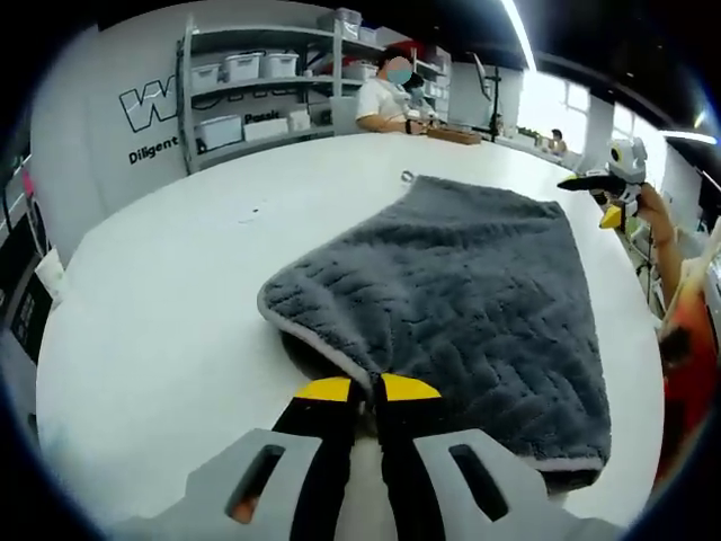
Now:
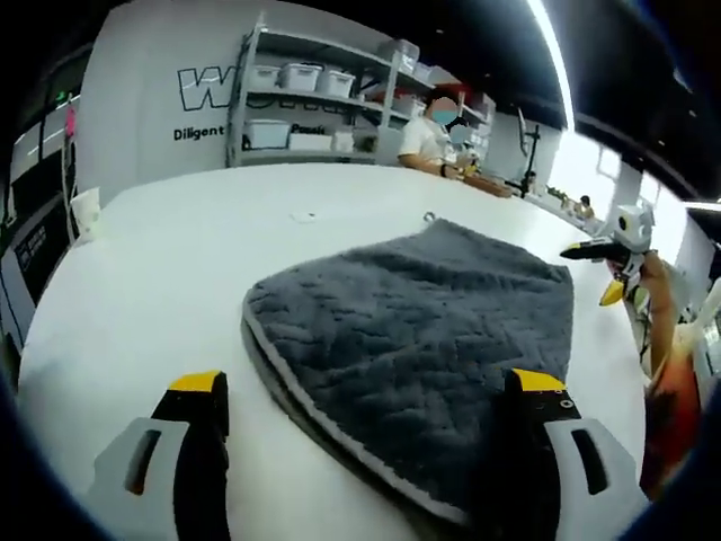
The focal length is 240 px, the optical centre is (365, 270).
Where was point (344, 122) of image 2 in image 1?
[296, 101]
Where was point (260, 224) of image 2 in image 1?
[207, 234]
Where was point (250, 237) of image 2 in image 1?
[197, 251]
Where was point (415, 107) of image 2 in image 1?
[366, 71]
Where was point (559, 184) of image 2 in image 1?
[528, 124]
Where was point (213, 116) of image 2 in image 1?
[163, 129]
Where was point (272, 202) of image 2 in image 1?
[220, 204]
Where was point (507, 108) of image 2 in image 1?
[463, 57]
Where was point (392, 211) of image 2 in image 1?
[350, 181]
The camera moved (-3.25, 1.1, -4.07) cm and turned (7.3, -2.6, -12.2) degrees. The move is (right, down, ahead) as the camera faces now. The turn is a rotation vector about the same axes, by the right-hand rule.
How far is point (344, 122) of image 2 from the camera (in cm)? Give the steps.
Match in image 1: (296, 101)
Lens distortion: too large to triangulate
Estimated depth ≈ 253.5 cm
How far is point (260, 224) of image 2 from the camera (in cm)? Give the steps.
Match in image 1: (207, 234)
Lens distortion: too large to triangulate
Estimated depth ≈ 31.5 cm
